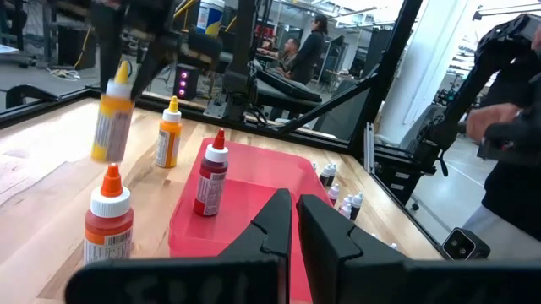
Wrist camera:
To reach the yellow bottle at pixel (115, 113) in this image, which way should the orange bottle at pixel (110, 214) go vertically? up
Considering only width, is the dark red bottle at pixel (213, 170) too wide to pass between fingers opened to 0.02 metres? yes
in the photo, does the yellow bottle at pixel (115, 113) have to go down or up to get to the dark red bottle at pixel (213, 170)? down
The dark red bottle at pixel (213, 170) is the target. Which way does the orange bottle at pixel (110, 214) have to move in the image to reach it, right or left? right
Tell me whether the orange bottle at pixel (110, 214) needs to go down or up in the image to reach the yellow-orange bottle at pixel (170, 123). up
